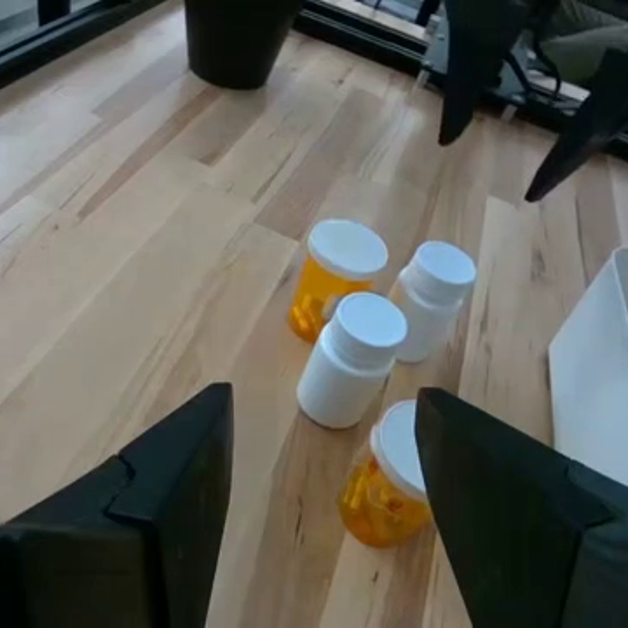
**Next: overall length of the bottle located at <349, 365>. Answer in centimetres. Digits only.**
7.6

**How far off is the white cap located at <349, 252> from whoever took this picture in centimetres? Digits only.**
31.4

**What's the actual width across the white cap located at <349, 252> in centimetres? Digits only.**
4.4

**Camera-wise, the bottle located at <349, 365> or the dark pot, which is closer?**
bottle

